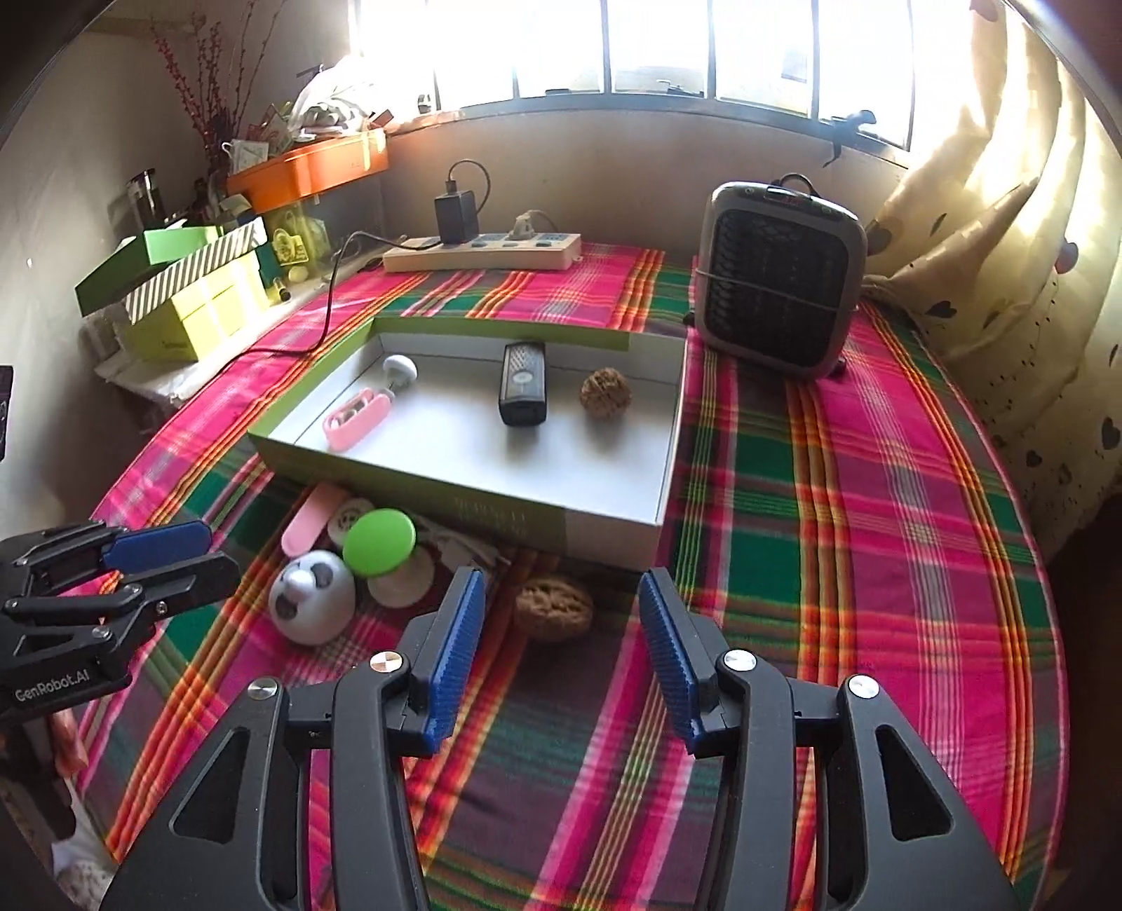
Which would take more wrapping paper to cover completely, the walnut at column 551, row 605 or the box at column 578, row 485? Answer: The box
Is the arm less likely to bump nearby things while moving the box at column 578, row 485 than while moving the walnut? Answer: No
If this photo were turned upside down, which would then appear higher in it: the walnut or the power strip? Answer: The walnut
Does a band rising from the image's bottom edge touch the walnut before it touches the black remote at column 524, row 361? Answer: Yes
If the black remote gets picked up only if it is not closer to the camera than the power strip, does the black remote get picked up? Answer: No
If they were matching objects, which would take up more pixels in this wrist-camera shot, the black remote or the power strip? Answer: The black remote
